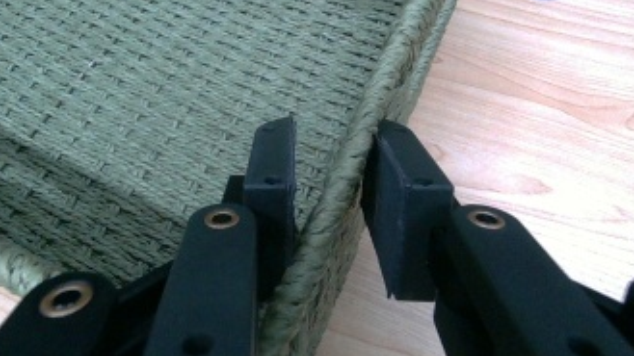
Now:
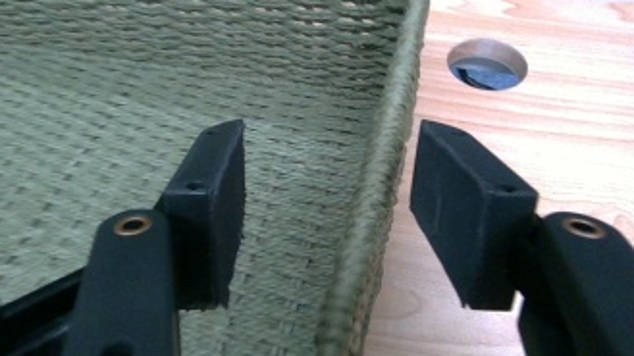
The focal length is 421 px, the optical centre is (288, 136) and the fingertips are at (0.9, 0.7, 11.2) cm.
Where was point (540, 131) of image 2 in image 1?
[579, 37]
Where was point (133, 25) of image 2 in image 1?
out of view
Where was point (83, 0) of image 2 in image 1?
out of view
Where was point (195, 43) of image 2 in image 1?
out of view
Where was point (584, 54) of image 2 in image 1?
out of view
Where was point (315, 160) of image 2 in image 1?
[362, 34]
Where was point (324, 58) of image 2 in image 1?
out of view
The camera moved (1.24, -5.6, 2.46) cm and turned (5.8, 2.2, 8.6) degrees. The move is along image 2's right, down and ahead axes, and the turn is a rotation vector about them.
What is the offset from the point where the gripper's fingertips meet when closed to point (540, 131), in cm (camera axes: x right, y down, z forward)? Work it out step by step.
In image 1: (579, 37)
Lens distortion: small
With the camera's turn undone = (579, 37) rotated by (-5.8, -2.2, -8.6) degrees = (536, 44)
Disparity in y = 44 - 131 = -87 px
Pixels from centre = 44 - 136 = -92 px
Depth = (focal length · move down - pixels from centre · move ahead) / disparity = (421 · (-5.6) - (-92) · 2.46) / (-87) = (-2357.6 - (-226.32)) / (-87) = -2131.28 / (-87) = 24.5 cm
Right of the camera = (x - centre x) · depth / focal length = (540 - 288) · 24.5 / 421 = 14.7 cm
Down from the camera = (y - centre y) · depth / focal length = (131 - 136) · 24.5 / 421 = -0.3 cm
Offset = (right, down, depth) - fingertips = (14.7, -0.3, 24.5) - (0.9, 0.7, 11.2) = (13.8, -1.0, 13.3) cm
Is that point where the fingertips would close? no
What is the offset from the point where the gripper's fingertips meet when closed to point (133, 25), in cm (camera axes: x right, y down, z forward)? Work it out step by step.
In image 1: out of view, so can't triangulate
Estimated depth ≈ 29.0 cm
Right of the camera = (x - centre x) · depth / focal length = (133 - 288) · 29.0 / 421 = -10.7 cm
Down from the camera = (y - centre y) · depth / focal length = (25 - 136) · 29.0 / 421 = -7.6 cm
Offset = (right, down, depth) - fingertips = (-10.7, -7.6, 29.0) - (0.9, 0.7, 11.2) = (-11.6, -8.3, 17.8) cm
Is that point where the fingertips would close? no
